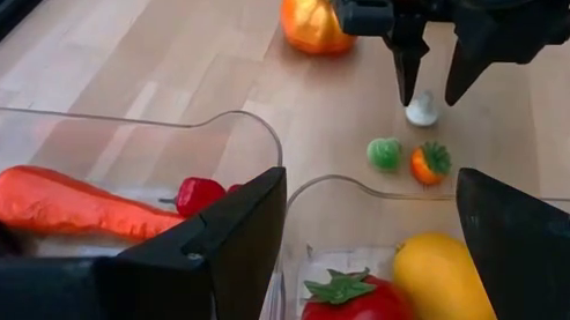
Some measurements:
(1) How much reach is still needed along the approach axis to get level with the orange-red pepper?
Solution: 26cm.
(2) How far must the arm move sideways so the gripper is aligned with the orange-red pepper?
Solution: 4cm to the left.
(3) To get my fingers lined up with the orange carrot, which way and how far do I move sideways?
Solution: 19cm to the left.
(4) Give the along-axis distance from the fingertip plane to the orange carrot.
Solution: 12cm.
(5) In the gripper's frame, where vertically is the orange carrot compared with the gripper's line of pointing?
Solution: 8cm down.
